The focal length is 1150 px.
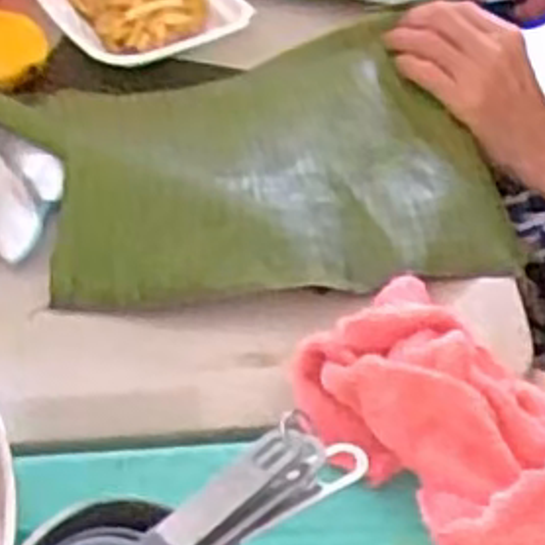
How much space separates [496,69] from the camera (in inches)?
28.40

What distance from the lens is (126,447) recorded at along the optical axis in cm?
57.0

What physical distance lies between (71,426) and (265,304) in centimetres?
11.7

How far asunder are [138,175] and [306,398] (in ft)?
0.60

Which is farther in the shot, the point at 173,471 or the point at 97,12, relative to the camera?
the point at 97,12

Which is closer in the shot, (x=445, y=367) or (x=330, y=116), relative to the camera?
(x=445, y=367)

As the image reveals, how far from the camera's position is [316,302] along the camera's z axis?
60.5 centimetres

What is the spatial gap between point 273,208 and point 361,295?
0.248 ft

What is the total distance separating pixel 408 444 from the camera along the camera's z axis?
0.51 metres

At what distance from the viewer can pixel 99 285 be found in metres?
0.61

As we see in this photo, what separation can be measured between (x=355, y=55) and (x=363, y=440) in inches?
12.60

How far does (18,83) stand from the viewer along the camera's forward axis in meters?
0.75

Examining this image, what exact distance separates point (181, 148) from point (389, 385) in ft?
0.77

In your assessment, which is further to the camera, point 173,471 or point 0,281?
point 0,281

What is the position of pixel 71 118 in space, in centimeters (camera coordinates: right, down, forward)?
(-12.2, -9.4, 69.8)

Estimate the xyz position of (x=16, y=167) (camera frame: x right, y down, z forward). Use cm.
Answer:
(-14.7, -6.0, 66.0)

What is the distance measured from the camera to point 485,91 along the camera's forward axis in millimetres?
716

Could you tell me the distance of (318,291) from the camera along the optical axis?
0.61 meters

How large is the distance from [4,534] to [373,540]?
0.17m

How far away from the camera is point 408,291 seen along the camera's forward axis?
0.59m

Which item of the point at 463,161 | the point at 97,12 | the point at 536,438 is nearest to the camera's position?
the point at 536,438

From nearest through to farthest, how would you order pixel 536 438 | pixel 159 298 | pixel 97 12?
1. pixel 536 438
2. pixel 159 298
3. pixel 97 12

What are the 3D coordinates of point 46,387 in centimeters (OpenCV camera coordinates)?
(-11.4, 5.8, 58.4)
